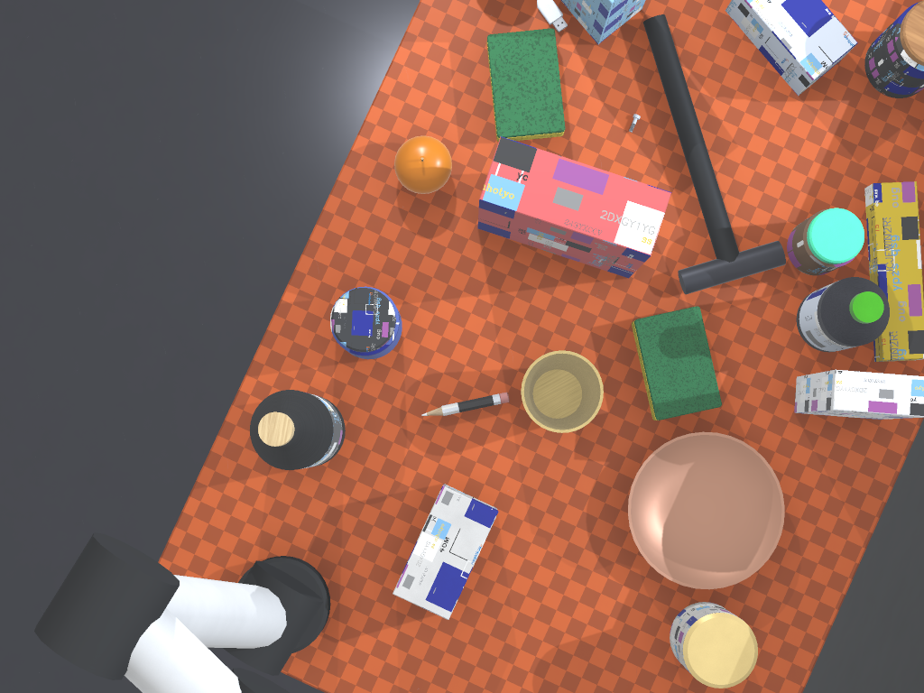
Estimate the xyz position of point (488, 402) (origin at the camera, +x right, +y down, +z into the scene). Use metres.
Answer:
(0.028, 0.059, 1.667)

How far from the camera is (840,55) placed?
1.619 m

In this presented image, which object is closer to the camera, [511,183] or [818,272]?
[511,183]

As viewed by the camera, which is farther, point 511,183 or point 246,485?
point 246,485

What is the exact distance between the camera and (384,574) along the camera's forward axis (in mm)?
1667

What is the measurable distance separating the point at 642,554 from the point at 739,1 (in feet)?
1.912

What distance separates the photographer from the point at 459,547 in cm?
158.7

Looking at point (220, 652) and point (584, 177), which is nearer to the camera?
point (584, 177)

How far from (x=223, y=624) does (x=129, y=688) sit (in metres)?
1.287

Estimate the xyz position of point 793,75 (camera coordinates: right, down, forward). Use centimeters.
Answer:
(34.8, -28.5, 166.0)

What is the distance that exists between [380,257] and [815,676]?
43.20 inches

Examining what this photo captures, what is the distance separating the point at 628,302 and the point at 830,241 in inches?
8.86

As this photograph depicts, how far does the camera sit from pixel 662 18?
1.676m

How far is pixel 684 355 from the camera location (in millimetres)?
1645

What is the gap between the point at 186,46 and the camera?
2610 millimetres

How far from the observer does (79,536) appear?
2563 mm

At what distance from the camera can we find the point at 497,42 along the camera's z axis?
166.9 cm

